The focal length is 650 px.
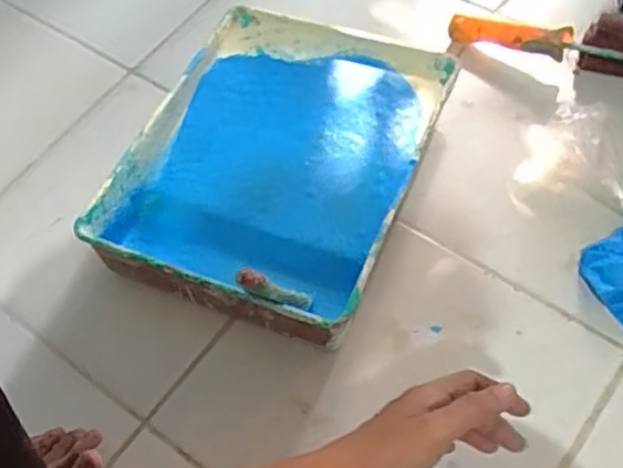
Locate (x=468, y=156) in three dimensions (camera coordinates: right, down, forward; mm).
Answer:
(171, -83, 744)

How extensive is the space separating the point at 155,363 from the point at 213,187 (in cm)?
20.1

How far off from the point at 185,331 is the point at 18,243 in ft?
0.738

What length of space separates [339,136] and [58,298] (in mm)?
345

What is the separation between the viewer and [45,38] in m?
0.870

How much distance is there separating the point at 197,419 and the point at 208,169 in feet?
0.900

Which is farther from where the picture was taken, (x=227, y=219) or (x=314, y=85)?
(x=314, y=85)

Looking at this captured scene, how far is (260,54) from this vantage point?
79.0cm

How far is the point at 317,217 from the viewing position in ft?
2.244

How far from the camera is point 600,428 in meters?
0.577

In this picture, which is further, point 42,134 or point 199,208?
point 42,134

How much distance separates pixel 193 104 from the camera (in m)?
0.750

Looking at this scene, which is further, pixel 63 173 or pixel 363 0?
pixel 363 0

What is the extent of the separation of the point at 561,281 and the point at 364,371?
0.214 m

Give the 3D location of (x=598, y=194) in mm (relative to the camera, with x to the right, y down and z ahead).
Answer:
(288, -38, 690)

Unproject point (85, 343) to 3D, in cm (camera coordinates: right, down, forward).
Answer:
(-22.7, 11.0, 63.2)

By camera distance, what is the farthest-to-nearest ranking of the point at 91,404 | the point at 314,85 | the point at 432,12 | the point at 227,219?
the point at 432,12
the point at 314,85
the point at 227,219
the point at 91,404

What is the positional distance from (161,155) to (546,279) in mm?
417

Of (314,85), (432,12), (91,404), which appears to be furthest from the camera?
(432,12)

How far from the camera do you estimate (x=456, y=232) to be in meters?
0.690

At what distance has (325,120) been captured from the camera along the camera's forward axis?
746 mm

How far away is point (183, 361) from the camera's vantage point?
0.619 m

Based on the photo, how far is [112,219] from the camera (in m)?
0.659
